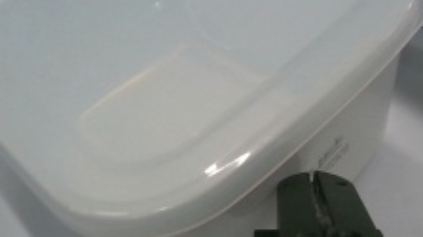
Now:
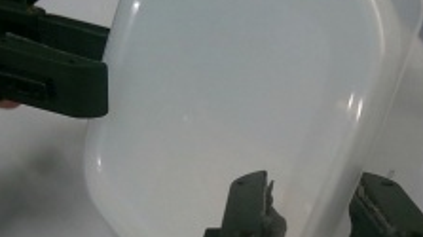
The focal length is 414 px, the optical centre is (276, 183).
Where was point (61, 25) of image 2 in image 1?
moved
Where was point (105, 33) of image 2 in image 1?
moved
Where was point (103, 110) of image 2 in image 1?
moved
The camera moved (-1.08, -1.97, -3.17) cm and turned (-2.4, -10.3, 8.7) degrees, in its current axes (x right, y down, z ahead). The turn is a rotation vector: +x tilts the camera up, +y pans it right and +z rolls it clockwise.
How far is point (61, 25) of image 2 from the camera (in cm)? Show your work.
In image 1: it moved, so can't triangulate
Depth by eye ≈ 18.2 cm
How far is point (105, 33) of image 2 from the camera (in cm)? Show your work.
In image 1: it moved, so can't triangulate
Depth by eye ≈ 18.1 cm
